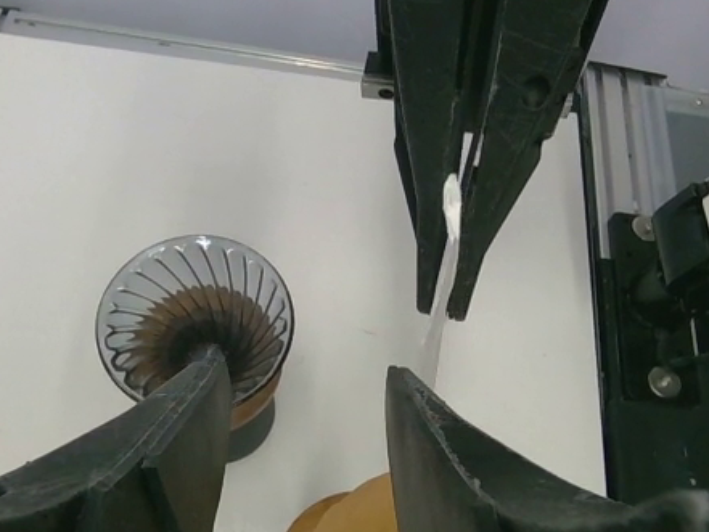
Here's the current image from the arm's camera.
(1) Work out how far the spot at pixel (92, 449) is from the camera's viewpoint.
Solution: 0.087m
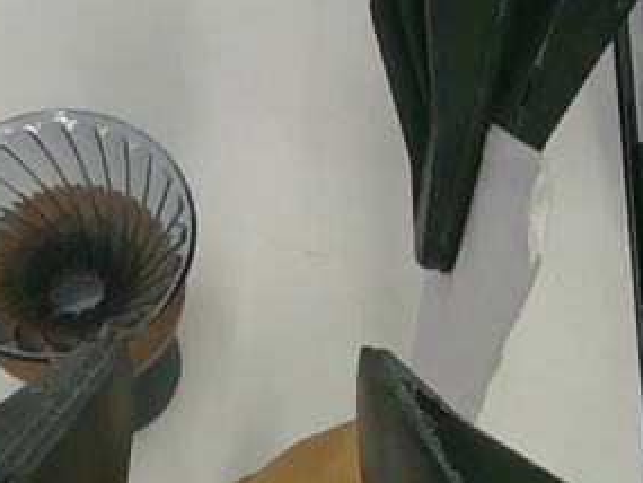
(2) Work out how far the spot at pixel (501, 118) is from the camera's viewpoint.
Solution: 0.199m
